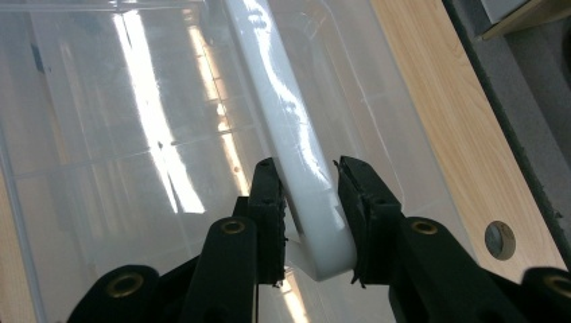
So how much further back is the surface at x=480, y=15 than the surface at x=77, y=296, then? [centimetres] A rough figure will do. Just the number.
Answer: 101
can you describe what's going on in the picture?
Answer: a black two-fingered gripper is positioned around a long, glossy white object with a rounded end. behind it is a large clear plastic container on a wooden table. a dark grey floor area shows in the top right corner.
The surface at x=248, y=51 — depth? [centimetres] A rough figure will do. Just the number.
Answer: 10
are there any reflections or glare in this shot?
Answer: yes, bright streaks of light are reflecting off the shiny plastic.
Compared with the white handle at pixel x=290, y=147, is the surface at x=162, y=143 closer to the camera? Write 1 for yes and 0 for no.
Answer: 0
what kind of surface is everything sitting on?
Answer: it looks like a light wood-grain tabletop with a round hole in it.
camera to the surface at x=430, y=237 distance pls
[centimetres] A rough figure will do. Just the number.
Answer: 7
